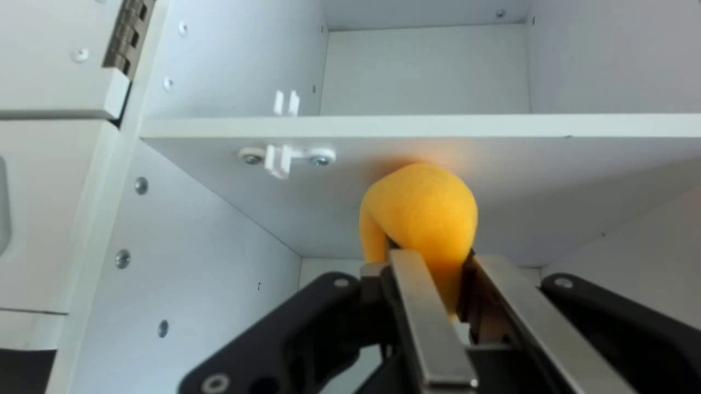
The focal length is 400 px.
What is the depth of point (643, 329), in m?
0.101
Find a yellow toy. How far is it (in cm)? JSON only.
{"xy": [419, 206], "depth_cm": 13.6}
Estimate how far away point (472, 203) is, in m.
0.142
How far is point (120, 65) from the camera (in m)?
0.173
